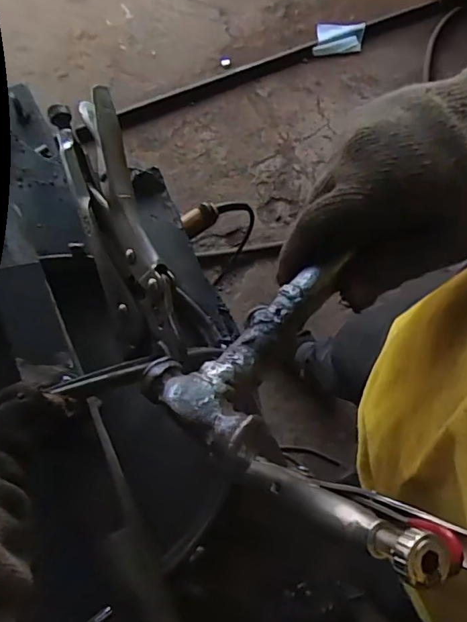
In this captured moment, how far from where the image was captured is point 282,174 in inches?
52.16

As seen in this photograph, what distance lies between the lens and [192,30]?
1.44 meters

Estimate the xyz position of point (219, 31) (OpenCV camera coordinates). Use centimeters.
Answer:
(-4.1, -80.0, 144.6)

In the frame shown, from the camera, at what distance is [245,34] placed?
1452 millimetres

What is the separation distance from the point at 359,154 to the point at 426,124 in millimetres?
34

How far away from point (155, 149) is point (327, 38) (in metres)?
0.58

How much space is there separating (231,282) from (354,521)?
108.1 centimetres

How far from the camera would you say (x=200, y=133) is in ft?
4.39

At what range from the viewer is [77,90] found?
4.549ft

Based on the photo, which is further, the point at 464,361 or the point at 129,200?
the point at 129,200

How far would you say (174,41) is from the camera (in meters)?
1.42

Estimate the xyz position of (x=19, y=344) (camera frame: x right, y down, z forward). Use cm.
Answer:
(-10.7, 1.7, 25.4)

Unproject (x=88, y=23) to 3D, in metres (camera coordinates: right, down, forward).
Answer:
(-0.416, -0.826, 1.455)

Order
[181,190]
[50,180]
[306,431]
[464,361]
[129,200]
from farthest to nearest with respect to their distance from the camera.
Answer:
[181,190] > [306,431] > [50,180] > [129,200] > [464,361]

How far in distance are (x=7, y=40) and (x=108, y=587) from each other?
1569mm

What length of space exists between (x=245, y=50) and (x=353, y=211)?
1.38m

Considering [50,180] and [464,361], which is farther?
[50,180]

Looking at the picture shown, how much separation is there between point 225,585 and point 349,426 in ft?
2.79

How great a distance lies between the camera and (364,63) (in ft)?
4.74

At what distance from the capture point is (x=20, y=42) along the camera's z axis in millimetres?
1443

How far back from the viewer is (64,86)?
1.38 meters

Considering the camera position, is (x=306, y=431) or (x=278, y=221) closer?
(x=306, y=431)

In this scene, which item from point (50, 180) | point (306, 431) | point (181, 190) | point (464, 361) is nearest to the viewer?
point (464, 361)
